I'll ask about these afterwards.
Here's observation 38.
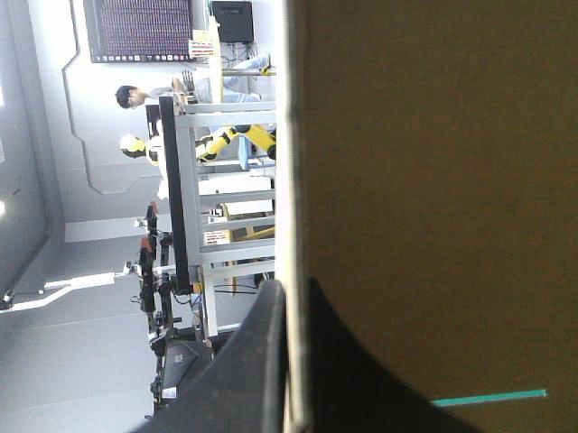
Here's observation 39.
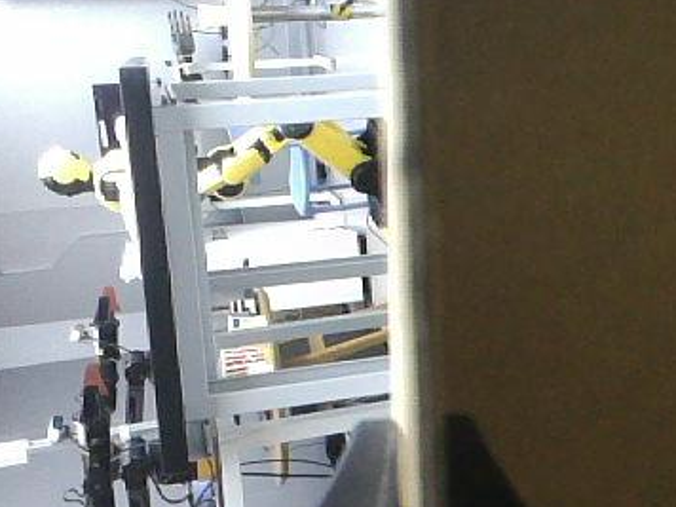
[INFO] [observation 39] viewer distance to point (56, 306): 208.3 inches.
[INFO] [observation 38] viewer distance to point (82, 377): 124.7 inches.
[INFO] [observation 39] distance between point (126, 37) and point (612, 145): 202.9 inches.
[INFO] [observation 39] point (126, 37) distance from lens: 197.9 inches.
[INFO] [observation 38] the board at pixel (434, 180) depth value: 5.7 inches.
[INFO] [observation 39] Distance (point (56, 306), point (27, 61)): 52.0 inches.
